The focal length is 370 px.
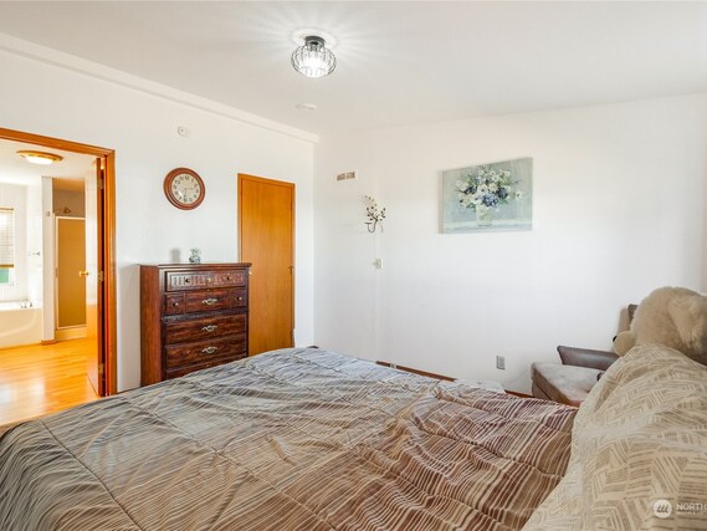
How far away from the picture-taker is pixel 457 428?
1.25 m

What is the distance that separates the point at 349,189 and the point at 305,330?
5.96 ft

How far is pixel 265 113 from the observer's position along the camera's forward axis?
366 centimetres

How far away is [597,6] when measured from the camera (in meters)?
1.90

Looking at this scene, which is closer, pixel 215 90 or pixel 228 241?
pixel 215 90

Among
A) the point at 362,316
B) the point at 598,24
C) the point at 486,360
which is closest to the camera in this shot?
the point at 598,24

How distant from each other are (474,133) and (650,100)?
4.29 ft

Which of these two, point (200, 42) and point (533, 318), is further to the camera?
point (533, 318)

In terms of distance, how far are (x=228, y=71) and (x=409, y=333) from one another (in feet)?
9.61

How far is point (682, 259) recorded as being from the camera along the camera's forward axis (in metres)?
2.76

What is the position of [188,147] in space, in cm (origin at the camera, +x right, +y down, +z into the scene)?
(-155, -110, 339)

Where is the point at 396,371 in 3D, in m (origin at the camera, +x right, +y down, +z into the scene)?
(0.22, 0.55, 1.91)

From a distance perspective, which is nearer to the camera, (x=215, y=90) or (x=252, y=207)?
(x=215, y=90)

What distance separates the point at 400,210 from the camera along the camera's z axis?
3.95m

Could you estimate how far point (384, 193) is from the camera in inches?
159

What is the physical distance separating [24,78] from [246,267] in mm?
2038

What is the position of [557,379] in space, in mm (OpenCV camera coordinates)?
(1334, 749, 2421)

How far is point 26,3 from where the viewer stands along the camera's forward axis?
1998mm

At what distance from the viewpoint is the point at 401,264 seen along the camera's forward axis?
395 cm

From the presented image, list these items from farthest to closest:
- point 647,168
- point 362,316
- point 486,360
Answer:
point 362,316 → point 486,360 → point 647,168

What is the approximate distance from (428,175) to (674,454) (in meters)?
3.50

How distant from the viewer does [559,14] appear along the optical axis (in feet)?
6.48

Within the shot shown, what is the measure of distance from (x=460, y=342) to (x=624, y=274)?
147 cm
